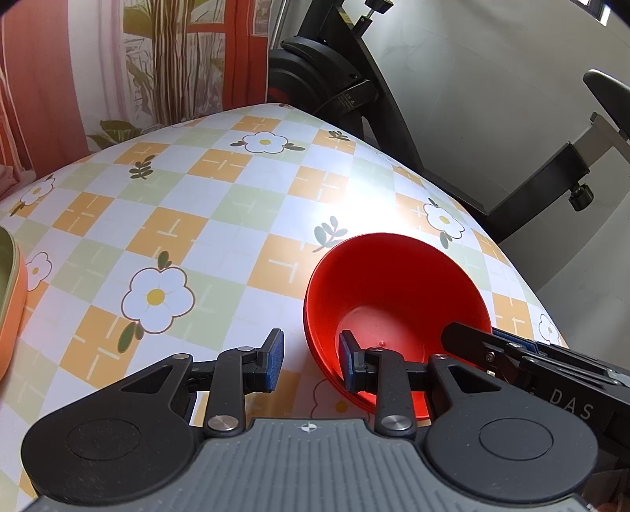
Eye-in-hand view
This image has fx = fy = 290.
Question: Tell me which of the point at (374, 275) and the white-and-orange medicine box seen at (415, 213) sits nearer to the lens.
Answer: I can't spot any white-and-orange medicine box.

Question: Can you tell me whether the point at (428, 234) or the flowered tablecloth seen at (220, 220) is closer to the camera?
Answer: That would be the flowered tablecloth seen at (220, 220).

